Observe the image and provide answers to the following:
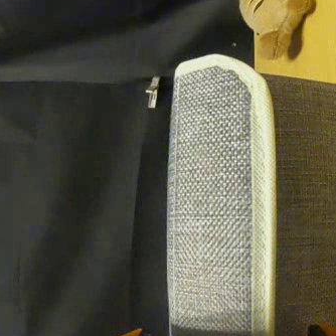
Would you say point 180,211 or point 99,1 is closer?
point 180,211

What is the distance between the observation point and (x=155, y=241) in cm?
102.0

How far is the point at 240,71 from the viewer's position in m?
0.15

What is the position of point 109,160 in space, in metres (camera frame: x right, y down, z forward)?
(-0.193, -0.030, 1.068)

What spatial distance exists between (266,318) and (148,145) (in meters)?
0.95

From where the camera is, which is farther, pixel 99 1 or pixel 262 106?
pixel 99 1

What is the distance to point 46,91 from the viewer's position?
1.12 meters

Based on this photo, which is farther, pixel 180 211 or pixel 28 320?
pixel 28 320

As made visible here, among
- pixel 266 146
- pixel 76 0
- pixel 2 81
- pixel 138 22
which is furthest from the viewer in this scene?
pixel 2 81

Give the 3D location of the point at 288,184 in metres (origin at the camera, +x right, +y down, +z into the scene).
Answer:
(0.057, 0.009, 0.151)

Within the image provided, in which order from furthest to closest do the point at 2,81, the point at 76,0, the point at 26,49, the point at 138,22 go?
1. the point at 2,81
2. the point at 26,49
3. the point at 138,22
4. the point at 76,0

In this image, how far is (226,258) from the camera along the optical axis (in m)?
0.13

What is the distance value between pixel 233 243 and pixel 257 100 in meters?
0.07

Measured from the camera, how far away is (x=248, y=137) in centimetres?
13.8

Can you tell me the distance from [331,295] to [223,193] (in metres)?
0.09

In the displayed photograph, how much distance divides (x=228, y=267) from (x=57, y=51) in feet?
3.57

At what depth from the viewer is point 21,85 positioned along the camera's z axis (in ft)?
3.75

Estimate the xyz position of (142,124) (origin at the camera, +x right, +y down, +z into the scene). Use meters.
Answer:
(-0.086, -0.162, 1.063)

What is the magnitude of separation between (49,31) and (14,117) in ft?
1.33

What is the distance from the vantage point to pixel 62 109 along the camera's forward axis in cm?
110.8

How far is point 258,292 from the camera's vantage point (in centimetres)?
12.2

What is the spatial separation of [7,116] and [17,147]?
152 millimetres

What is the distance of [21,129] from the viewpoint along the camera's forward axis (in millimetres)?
1124
